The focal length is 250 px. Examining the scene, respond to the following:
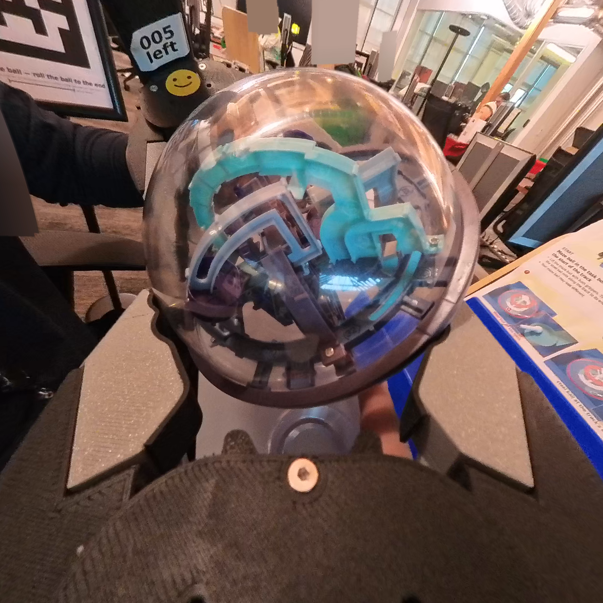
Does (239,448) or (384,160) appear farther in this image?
(384,160)

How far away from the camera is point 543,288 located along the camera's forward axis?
0.390 meters

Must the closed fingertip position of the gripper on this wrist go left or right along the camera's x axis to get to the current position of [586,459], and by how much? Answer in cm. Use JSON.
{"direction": "right", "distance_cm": 6.4}

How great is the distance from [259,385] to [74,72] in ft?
2.744

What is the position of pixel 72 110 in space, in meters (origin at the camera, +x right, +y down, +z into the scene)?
(-0.515, -0.429, 0.568)

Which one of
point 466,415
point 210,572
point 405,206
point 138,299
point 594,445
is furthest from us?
point 594,445

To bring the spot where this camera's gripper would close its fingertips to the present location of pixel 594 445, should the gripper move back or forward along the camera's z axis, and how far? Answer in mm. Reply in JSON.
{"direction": "forward", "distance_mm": 124}

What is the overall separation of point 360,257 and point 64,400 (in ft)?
0.320

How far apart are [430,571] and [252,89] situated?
0.147 m

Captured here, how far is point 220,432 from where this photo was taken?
0.272m

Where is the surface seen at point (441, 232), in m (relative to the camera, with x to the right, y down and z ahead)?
(0.050, -0.025, 0.091)

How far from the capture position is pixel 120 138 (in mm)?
324

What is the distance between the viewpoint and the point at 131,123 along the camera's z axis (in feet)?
8.278

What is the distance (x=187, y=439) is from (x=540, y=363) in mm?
475

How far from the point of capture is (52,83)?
20.97 inches

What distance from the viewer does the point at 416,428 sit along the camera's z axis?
0.069 metres

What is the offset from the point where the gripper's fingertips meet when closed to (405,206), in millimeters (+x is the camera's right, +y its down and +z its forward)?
(37, -19, -64)

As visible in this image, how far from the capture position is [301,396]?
9.5 centimetres

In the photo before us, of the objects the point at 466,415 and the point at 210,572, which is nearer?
the point at 210,572

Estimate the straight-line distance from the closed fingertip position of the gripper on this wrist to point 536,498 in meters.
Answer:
0.125

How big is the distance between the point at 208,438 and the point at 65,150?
39.7 centimetres

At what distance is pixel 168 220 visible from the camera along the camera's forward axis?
10.1cm

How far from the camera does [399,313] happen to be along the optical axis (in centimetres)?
9.1

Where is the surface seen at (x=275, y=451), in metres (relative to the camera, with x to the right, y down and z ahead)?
(-0.028, 0.162, 0.273)

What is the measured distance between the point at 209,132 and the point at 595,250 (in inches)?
20.87

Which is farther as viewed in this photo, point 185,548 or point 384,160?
point 384,160

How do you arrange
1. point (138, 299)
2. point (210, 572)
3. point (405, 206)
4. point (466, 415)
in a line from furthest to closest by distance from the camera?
point (138, 299)
point (405, 206)
point (466, 415)
point (210, 572)
